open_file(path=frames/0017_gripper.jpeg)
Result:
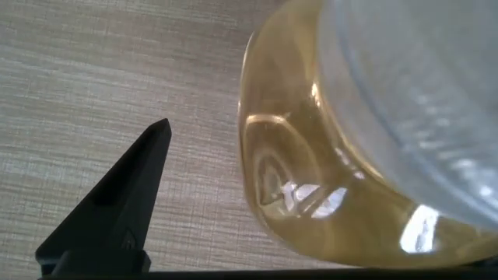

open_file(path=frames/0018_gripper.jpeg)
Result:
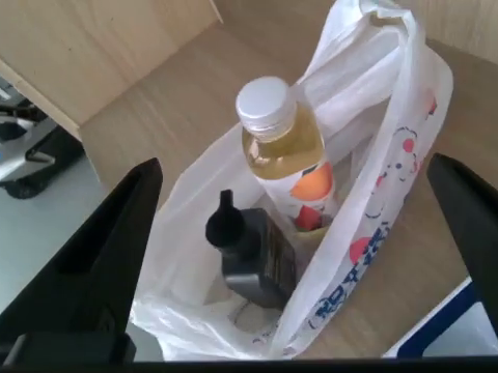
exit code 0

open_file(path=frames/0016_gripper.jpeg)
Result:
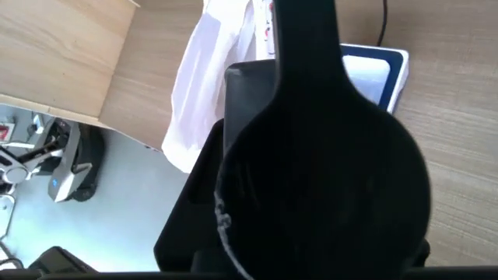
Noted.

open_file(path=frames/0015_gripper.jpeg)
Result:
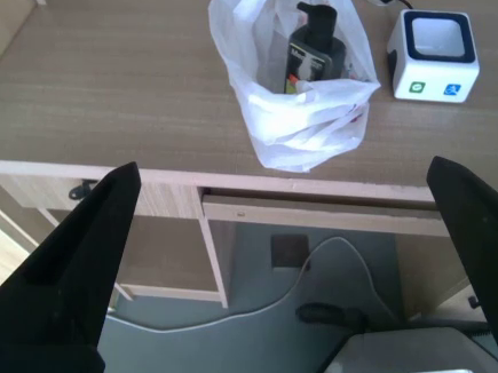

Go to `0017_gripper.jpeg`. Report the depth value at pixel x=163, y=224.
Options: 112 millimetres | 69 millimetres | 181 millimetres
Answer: 181 millimetres
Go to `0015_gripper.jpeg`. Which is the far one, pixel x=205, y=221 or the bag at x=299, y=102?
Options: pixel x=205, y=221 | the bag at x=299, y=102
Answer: pixel x=205, y=221
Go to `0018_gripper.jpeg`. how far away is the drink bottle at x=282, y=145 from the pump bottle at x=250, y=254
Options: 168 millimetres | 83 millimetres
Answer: 83 millimetres
